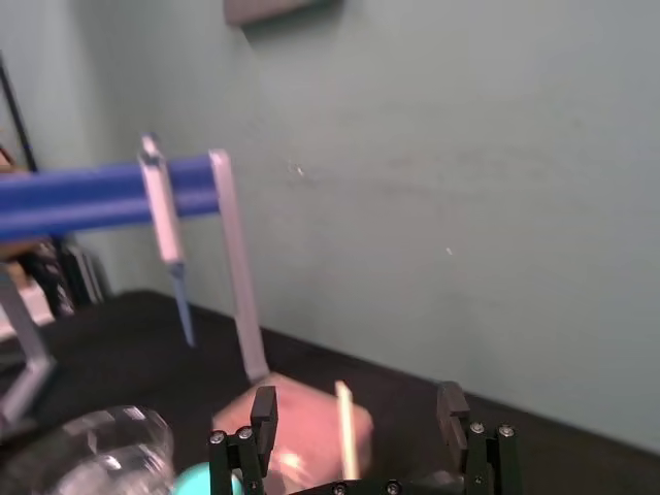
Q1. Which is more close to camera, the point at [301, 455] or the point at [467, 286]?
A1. The point at [301, 455].

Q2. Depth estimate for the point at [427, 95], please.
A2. Approximately 65 centimetres.

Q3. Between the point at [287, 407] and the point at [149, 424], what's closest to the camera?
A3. The point at [149, 424].

